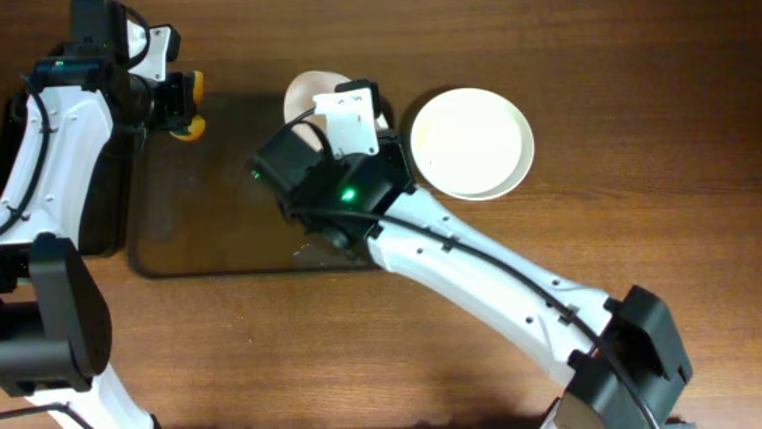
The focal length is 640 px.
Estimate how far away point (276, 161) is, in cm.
58.0
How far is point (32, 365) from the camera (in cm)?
48.2
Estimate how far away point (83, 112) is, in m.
0.56
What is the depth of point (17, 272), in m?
0.49
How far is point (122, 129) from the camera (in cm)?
79.6
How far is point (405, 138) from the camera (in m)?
0.67
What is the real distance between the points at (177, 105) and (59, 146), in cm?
24.6
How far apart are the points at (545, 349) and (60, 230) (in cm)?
36.0
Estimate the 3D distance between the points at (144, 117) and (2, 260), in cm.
29.4
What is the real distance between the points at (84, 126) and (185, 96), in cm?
21.4
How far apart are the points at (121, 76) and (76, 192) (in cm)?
15.2
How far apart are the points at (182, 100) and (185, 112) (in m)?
0.02
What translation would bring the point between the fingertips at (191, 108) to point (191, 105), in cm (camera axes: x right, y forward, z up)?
0.3, -1.3, 0.2
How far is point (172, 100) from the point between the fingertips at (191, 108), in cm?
10.4
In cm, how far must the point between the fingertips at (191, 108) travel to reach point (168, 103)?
10.4
